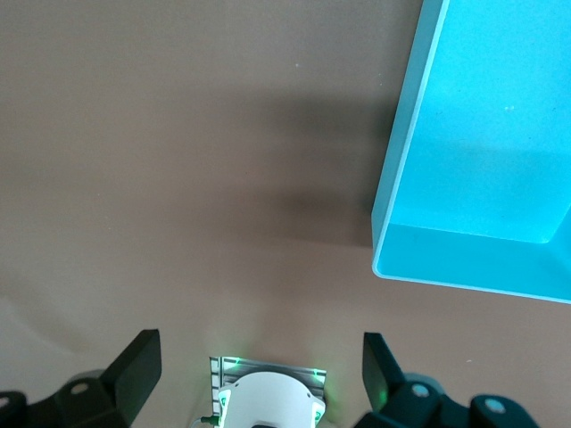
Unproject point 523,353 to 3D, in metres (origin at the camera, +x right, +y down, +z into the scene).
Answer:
(0.349, 0.205, 0.507)

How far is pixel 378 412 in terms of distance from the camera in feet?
0.313

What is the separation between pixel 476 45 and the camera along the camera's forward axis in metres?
0.328

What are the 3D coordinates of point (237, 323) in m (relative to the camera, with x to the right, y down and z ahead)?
(-0.077, 0.167, 0.533)

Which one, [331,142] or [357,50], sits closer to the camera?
[357,50]

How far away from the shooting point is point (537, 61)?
1.082 feet

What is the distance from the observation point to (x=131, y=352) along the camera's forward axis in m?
0.128

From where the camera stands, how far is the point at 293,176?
0.410 meters

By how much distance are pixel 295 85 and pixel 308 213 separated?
15.2 centimetres

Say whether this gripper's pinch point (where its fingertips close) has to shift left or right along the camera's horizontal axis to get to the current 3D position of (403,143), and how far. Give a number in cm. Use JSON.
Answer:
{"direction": "right", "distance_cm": 10.6}

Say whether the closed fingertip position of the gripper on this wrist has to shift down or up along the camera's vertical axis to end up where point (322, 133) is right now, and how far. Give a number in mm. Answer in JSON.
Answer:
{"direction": "up", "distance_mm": 150}

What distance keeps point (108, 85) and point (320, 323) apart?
0.417 m

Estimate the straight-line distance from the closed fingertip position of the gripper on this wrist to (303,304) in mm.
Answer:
347

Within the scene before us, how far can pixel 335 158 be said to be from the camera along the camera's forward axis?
39.3 cm

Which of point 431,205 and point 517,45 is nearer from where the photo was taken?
point 517,45

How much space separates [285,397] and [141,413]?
1.086 feet

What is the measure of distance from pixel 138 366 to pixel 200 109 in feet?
1.020

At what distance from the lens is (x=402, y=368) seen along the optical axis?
546mm

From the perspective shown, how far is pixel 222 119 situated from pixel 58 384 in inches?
24.76

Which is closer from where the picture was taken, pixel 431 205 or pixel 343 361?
pixel 431 205

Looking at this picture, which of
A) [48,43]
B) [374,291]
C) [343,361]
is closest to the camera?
[48,43]

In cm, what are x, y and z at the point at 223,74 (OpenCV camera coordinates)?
(-6.8, -14.9, 36.3)

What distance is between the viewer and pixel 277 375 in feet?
1.852

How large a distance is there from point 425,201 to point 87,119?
16.02 inches

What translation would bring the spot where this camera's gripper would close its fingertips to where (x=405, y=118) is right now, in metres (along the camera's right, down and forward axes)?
(0.112, -0.144, 0.133)

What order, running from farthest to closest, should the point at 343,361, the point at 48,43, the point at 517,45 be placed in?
the point at 343,361
the point at 48,43
the point at 517,45

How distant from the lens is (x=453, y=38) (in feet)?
1.075
